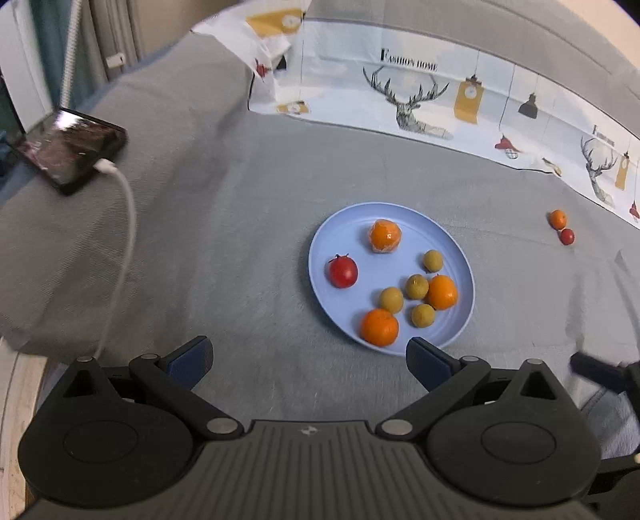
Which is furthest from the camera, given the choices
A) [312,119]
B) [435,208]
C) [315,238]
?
[312,119]

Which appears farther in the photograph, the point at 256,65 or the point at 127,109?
the point at 256,65

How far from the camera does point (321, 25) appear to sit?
0.45 metres

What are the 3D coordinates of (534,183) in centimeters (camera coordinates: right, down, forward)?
(45.6, -17.3, 46.6)

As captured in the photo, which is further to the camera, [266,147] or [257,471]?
[266,147]

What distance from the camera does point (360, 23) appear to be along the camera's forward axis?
1.437 feet

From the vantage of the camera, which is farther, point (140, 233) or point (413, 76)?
point (413, 76)

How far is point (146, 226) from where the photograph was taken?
22.7cm

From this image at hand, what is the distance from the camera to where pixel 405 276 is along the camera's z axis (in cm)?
33.0

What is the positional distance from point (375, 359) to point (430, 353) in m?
0.17

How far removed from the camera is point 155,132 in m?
0.23

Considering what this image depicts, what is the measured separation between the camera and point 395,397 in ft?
0.85

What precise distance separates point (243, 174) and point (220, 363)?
10.27 inches

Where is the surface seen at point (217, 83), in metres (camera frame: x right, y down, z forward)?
(-0.123, -0.240, 0.321)

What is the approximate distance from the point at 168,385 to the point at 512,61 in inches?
30.09

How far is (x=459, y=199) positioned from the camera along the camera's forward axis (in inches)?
16.50

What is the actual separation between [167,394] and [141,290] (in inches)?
6.93

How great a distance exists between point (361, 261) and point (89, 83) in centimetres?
79.3

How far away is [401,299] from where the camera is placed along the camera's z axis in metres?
0.30

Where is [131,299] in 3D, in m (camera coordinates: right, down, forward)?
(-0.140, 0.025, 0.199)

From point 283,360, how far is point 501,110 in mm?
687

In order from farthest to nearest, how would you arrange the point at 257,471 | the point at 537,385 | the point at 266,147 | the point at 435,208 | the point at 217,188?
the point at 266,147
the point at 435,208
the point at 217,188
the point at 537,385
the point at 257,471

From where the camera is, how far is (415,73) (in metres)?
0.50
